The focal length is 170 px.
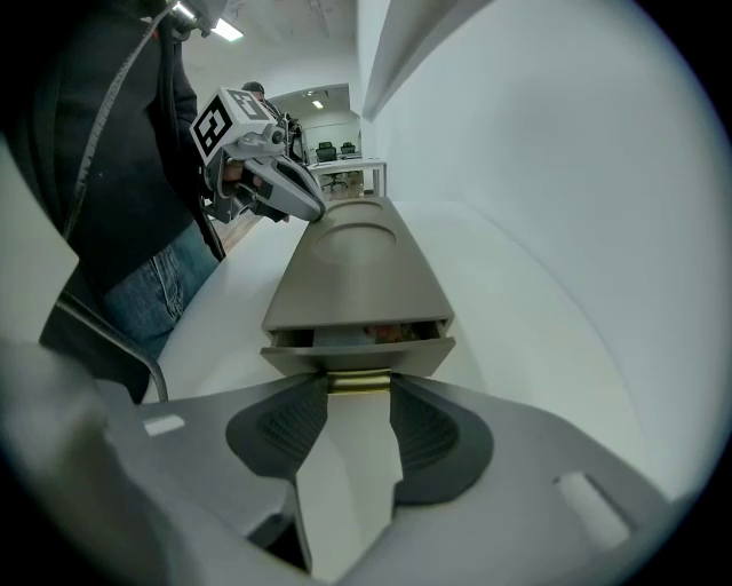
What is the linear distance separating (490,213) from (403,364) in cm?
44.2

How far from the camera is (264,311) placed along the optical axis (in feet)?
0.653

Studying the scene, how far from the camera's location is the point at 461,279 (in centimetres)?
21.4

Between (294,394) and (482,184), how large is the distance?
21.50 inches

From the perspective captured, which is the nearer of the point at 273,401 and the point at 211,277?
the point at 273,401

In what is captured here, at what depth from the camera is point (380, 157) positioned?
1889 mm

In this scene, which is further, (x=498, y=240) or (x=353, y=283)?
(x=498, y=240)

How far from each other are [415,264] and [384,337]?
60 mm

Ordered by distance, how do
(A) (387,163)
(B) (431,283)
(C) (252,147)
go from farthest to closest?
(A) (387,163) > (C) (252,147) > (B) (431,283)

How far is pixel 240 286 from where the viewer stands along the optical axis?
237 millimetres

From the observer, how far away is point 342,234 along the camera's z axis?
183 mm

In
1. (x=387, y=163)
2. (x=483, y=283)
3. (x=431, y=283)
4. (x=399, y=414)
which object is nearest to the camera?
(x=399, y=414)

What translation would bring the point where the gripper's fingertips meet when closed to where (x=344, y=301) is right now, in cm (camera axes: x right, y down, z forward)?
(-0.4, -4.5, 0.2)

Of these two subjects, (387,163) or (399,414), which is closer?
(399,414)

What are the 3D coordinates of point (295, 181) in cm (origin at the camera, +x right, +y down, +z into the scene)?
(-8.9, -14.4, 20.1)

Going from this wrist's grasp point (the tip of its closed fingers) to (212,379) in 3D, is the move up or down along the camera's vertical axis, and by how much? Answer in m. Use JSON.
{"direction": "down", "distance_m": 0.044}

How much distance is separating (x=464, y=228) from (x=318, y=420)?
0.400m

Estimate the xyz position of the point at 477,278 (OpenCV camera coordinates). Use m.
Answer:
(0.160, -0.014, 0.213)

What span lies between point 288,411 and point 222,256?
373mm

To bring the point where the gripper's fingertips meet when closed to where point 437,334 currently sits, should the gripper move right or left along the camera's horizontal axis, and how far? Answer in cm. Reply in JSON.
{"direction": "right", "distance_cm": 5.9}

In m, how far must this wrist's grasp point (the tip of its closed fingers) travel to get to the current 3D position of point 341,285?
0.057

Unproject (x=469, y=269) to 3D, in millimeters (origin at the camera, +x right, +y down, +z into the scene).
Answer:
(157, -29, 229)

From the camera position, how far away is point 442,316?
0.096 metres

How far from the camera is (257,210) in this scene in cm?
21.9

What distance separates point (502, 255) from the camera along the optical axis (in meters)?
0.249

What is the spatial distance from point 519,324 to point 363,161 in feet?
6.866

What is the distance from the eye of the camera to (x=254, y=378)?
0.465 ft
